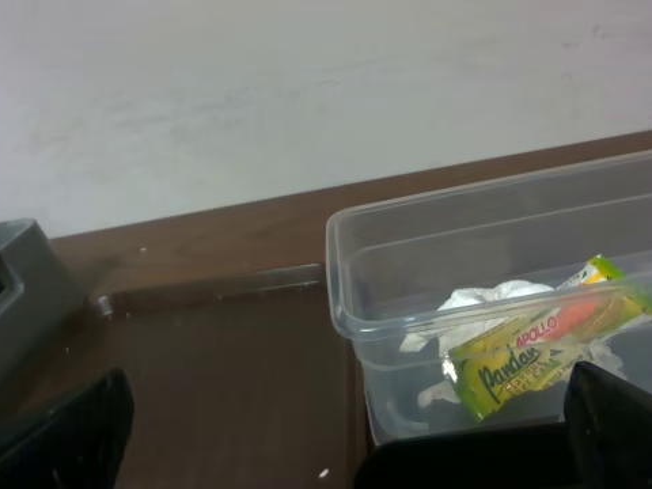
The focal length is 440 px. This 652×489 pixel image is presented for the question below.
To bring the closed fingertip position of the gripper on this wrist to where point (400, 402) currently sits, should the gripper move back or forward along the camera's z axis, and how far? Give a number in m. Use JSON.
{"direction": "forward", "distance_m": 0.181}

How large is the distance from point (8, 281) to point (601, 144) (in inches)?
26.45

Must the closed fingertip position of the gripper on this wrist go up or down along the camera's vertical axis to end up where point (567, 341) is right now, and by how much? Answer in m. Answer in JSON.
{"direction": "down", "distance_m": 0.023}

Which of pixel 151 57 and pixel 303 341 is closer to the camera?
pixel 303 341

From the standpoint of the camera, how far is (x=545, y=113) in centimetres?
55.9

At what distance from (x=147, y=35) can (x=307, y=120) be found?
21.7 centimetres

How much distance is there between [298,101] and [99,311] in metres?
0.340

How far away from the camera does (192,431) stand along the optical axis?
0.307 m

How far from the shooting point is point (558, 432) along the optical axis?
0.213m

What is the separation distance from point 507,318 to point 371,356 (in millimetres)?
94

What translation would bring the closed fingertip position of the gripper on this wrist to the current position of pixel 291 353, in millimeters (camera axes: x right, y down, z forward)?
(-30, 52, 254)

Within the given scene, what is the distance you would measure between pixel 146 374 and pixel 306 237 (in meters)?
0.220

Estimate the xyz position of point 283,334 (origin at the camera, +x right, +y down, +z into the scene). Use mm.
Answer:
(-35, 75, 370)

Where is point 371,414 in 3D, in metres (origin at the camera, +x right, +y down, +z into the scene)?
(0.029, 0.106, 0.274)

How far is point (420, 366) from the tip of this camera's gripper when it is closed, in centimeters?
17.5

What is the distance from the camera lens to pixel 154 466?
0.289m

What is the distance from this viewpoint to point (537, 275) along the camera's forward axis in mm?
343

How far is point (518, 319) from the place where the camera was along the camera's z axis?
0.892 feet

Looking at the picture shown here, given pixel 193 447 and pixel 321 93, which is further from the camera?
pixel 321 93

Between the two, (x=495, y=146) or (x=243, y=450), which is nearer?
(x=243, y=450)

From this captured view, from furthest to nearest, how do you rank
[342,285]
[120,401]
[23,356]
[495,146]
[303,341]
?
1. [495,146]
2. [23,356]
3. [303,341]
4. [342,285]
5. [120,401]

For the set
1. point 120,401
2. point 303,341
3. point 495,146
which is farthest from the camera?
point 495,146

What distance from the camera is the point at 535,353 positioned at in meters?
0.257

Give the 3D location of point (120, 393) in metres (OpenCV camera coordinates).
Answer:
(-0.044, 0.032, 0.096)

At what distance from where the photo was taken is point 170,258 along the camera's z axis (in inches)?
21.15

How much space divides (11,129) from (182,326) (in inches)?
16.60

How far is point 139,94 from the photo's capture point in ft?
1.882
